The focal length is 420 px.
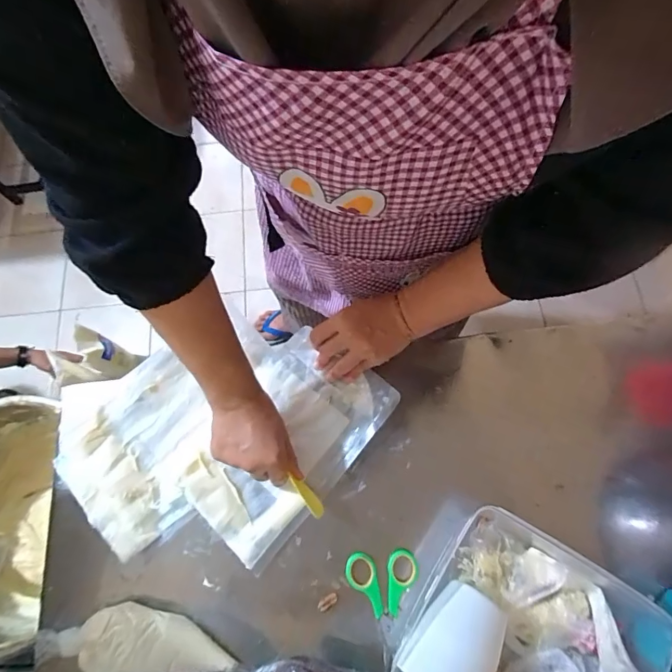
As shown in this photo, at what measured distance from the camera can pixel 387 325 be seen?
1.432 ft

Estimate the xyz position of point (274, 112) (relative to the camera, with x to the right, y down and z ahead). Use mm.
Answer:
(-25, -92, 173)

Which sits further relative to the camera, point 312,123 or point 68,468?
point 68,468

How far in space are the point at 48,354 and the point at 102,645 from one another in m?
0.878

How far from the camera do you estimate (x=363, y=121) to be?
0.577 feet

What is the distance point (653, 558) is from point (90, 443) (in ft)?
2.143

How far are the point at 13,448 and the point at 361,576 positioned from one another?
74.5cm

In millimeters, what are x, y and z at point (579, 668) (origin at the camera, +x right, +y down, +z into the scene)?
(230, 314, 385)

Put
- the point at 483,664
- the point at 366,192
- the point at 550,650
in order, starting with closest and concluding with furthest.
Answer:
the point at 366,192, the point at 483,664, the point at 550,650

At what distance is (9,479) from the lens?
30.81 inches

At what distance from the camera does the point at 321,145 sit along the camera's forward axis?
0.195 meters

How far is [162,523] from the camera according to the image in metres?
0.461

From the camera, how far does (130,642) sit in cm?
40.2

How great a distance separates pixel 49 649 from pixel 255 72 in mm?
566

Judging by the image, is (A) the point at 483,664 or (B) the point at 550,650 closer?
(A) the point at 483,664

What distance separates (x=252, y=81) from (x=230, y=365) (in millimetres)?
274

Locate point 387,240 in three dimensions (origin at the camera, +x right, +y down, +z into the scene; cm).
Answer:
(4.8, -8.9, 38.9)

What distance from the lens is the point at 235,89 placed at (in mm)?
171

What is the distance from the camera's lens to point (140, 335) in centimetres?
134.3

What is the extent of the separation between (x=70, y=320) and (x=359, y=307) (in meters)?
1.297

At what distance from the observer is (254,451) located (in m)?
0.412

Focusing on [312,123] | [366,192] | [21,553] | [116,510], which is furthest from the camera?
[21,553]

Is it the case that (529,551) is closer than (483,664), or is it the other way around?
(483,664)
